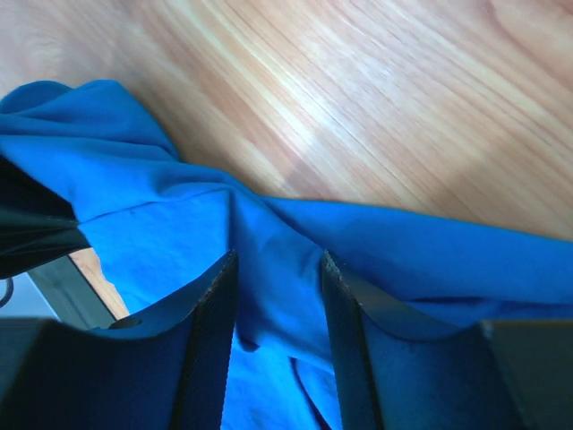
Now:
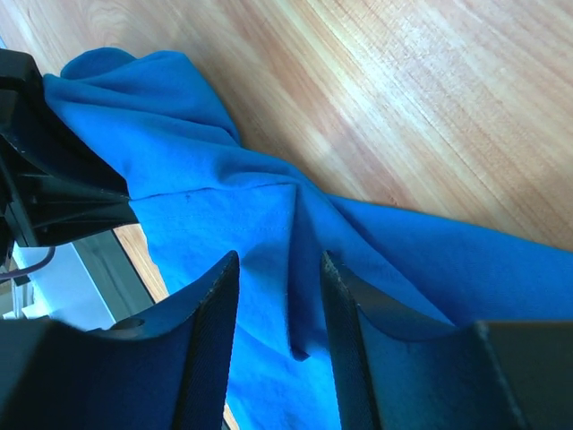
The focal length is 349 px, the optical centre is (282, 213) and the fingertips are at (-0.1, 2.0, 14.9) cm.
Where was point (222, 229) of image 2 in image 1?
[167, 239]
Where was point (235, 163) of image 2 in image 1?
[172, 176]
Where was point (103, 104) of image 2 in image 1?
[40, 134]
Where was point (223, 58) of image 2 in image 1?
[157, 81]
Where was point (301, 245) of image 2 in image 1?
[239, 245]
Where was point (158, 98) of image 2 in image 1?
[96, 123]
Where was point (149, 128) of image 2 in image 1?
[87, 152]
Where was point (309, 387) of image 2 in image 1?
[268, 379]
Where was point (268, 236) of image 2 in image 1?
[208, 240]
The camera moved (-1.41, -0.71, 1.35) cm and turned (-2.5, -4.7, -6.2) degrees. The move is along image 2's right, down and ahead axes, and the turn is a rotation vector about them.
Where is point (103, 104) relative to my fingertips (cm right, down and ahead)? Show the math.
Match in image 1: (40, 134)
Lens distortion: small, but there's too little parallax to triangulate reliably
Depth ≈ 15.8 cm
Right of the camera = (x - centre x) × depth / focal length = (103 - 282) × 15.8 / 349 = -8.1 cm
Down from the camera = (y - centre y) × depth / focal length = (104 - 213) × 15.8 / 349 = -4.9 cm
Offset = (right, down, depth) - fingertips = (-8.1, -4.9, 15.8) - (-0.1, 2.0, 14.9) = (-8.0, -6.9, 0.9) cm
Between the fingers? no
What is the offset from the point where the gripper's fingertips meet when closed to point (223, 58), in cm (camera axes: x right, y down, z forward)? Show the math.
Match in image 1: (157, 81)
Lens distortion: small
Without the rotation = (157, 81) rotated by (2.5, 4.7, 6.2) degrees = (202, 56)
Shift in x = 202 - 223 = -21 px
Pixels from centre = 202 - 282 = -80 px
Depth = (focal length × move right - pixels from centre × move ahead) / shift = (349 × (-1.41) - (-80) × 1.35) / (-21) = (-492.09 - (-108)) / (-21) = -384.09 / (-21) = 18.3 cm
Right of the camera = (x - centre x) × depth / focal length = (223 - 282) × 18.3 / 349 = -3.1 cm
Down from the camera = (y - centre y) × depth / focal length = (58 - 213) × 18.3 / 349 = -8.1 cm
Offset = (right, down, depth) - fingertips = (-3.1, -8.1, 18.3) - (-0.1, 2.0, 14.9) = (-3.0, -10.1, 3.4) cm
Between the fingers? no
